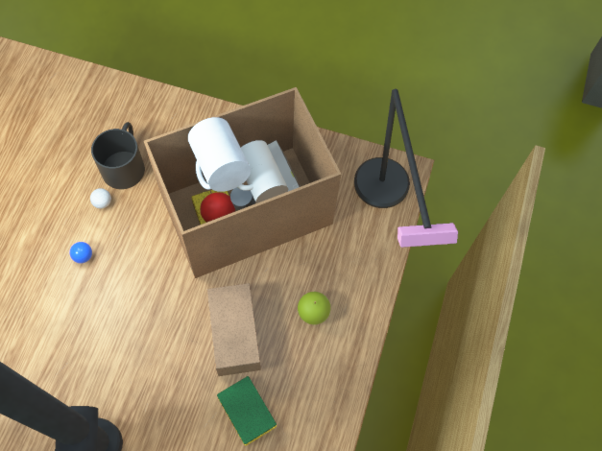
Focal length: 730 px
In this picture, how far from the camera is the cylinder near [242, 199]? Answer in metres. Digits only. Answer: 1.38
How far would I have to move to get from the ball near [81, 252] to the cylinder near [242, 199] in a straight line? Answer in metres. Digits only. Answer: 0.33
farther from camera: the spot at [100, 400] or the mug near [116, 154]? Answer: mug near [116, 154]
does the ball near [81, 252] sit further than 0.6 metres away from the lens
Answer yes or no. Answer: yes
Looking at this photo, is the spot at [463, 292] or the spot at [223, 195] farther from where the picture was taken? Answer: spot at [463, 292]
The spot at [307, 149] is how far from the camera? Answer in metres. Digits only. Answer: 1.45
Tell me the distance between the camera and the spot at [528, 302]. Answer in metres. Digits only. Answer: 2.16
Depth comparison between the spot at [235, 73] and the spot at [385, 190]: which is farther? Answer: spot at [235, 73]
